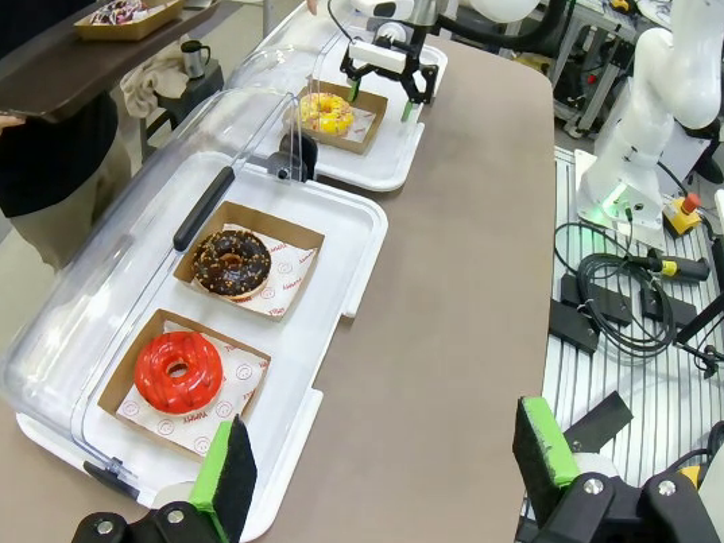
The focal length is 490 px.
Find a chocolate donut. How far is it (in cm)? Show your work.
Position in the image: (233, 262)
Endpoints: (194, 264), (270, 264)
Span in pixels = 270 - 194 = 76 px
Physical span ≈ 9.0 cm
Depth = focal length × physical span / span in pixels = 490 × 9.0 / 76 = 58.0 cm
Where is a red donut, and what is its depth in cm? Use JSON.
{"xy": [179, 369], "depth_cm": 48.9}
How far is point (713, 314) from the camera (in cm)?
61.0
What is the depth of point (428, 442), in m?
0.504
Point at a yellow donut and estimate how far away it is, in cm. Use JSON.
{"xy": [326, 113], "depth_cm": 74.9}
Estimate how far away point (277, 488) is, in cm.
43.5
